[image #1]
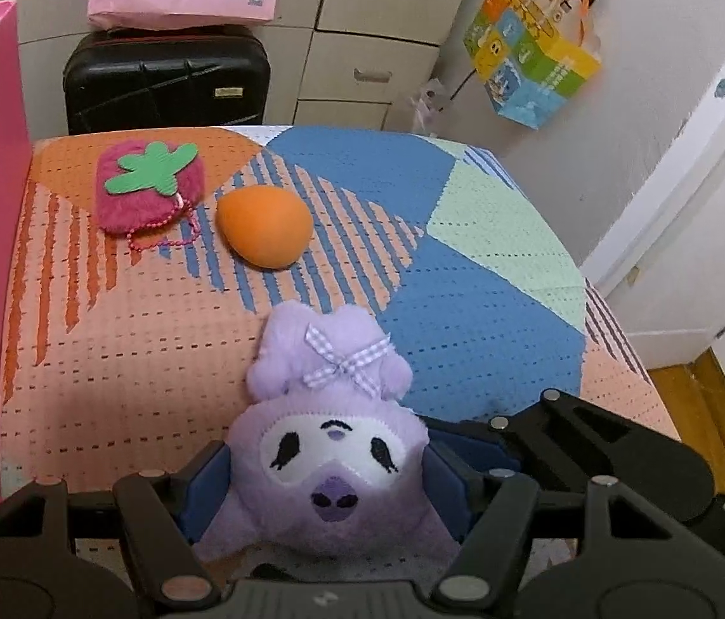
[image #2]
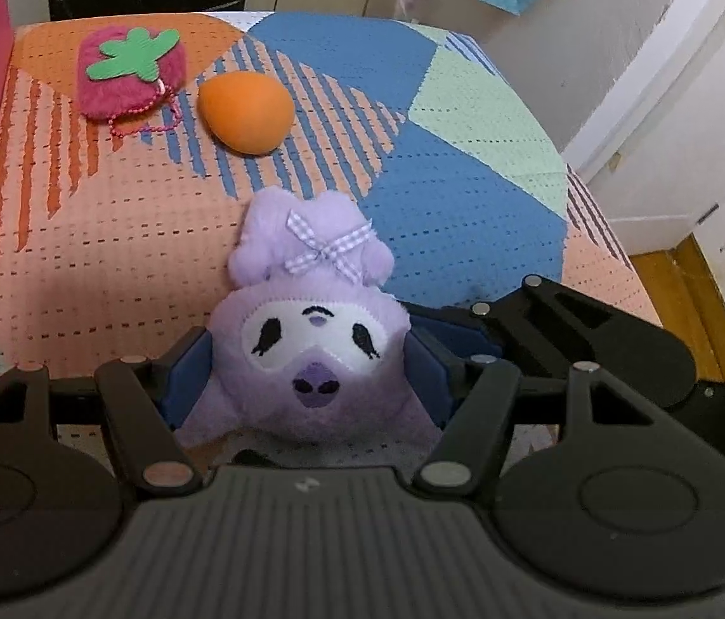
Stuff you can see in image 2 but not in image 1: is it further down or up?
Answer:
down
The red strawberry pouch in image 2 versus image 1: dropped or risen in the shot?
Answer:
risen
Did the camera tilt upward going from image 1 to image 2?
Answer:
no
